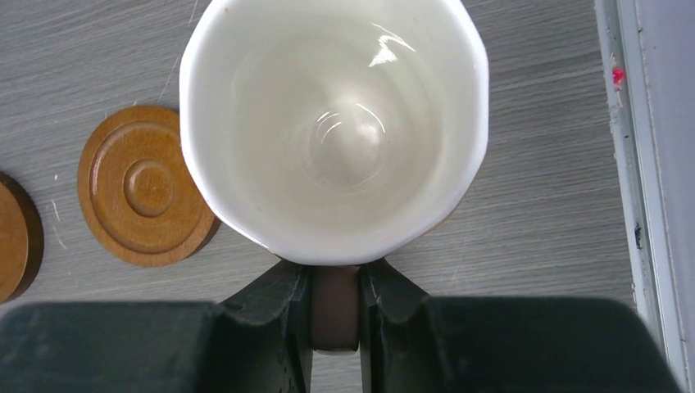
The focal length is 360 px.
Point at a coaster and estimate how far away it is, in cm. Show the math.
Position in the image: (152, 223)
Edges: (112, 115), (168, 264)
Size in the image = sqrt((168 - 112)^2 + (264 - 115)^2) = 159 px
True size ≈ 10.8 cm
Depth = focal length * true size / size in the image = 360 * 10.8 / 159 = 24.5 cm
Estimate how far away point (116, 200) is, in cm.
24.5
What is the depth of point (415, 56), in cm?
10.1
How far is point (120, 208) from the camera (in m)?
0.245
